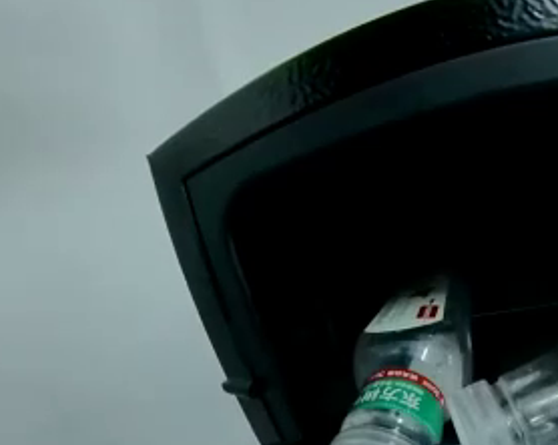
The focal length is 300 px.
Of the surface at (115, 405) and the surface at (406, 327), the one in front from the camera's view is the surface at (406, 327).
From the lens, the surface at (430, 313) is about 11.9 cm away.
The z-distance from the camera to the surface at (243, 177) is 11.5 cm.
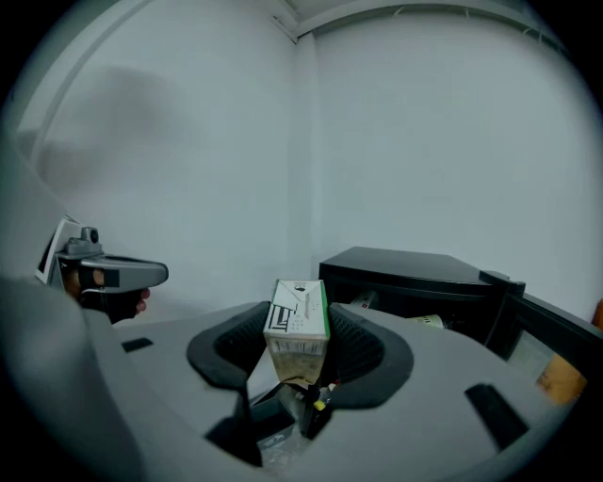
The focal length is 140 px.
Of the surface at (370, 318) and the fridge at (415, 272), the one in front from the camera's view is the surface at (370, 318).
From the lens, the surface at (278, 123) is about 61.4 cm away.
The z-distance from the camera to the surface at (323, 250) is 66.3 cm.
